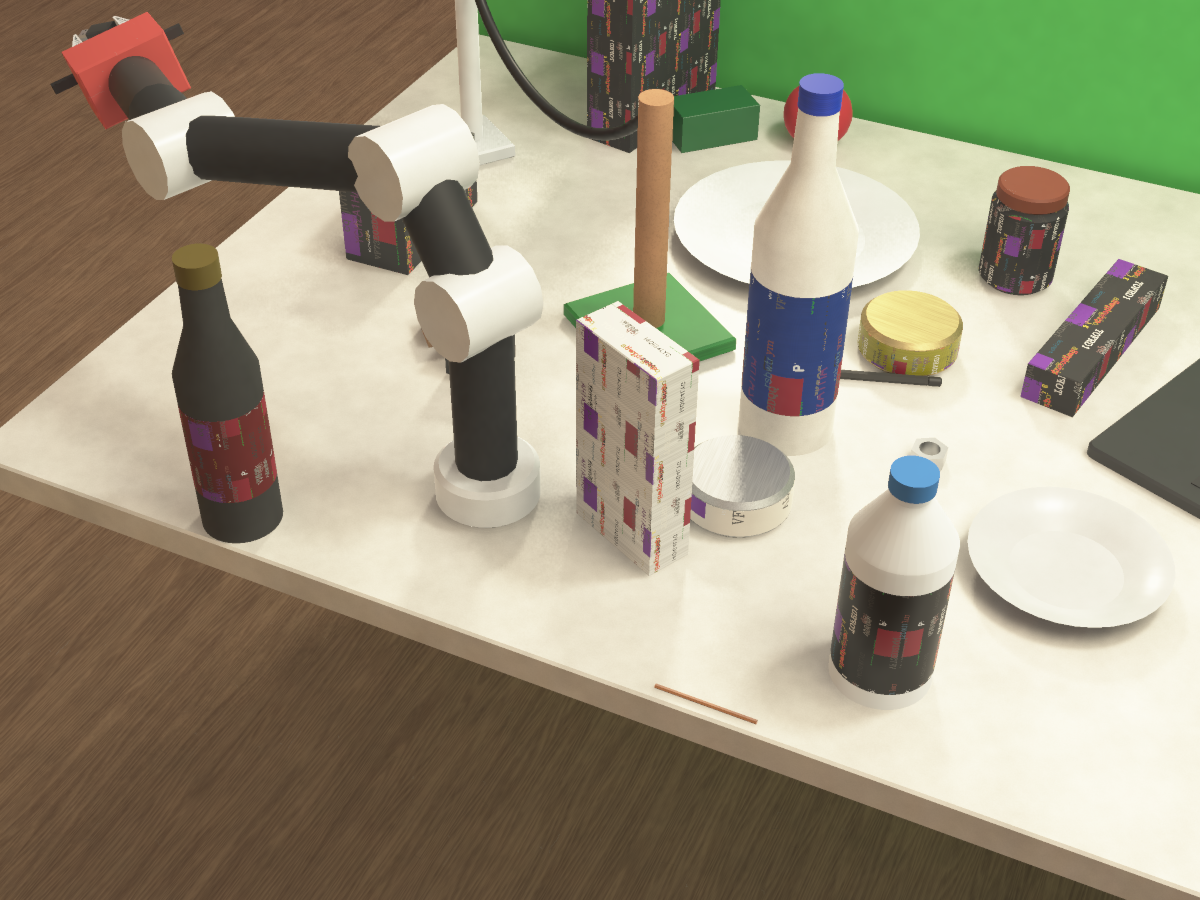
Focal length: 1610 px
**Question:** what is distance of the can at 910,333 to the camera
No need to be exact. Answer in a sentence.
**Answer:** From the lens, the can at 910,333 is about 133 centimetres away.

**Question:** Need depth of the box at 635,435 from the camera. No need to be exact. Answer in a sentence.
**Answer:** From the lens, the box at 635,435 is about 109 centimetres away.

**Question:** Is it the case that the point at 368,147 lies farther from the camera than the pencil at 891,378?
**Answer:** Nope

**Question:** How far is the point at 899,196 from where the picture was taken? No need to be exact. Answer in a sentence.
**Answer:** Relative to the camera, the point at 899,196 sits at a depth of 153 centimetres.

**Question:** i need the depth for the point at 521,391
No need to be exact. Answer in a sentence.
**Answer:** The point at 521,391 lies at roughly 132 centimetres from the camera.

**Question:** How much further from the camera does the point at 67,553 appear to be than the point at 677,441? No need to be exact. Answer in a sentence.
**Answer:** Compared with the point at 677,441, the point at 67,553 is farther from the lens by 116 centimetres.

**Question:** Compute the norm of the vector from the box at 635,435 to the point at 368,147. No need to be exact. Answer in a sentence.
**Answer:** From the box at 635,435 to the point at 368,147 it is 26 centimetres.

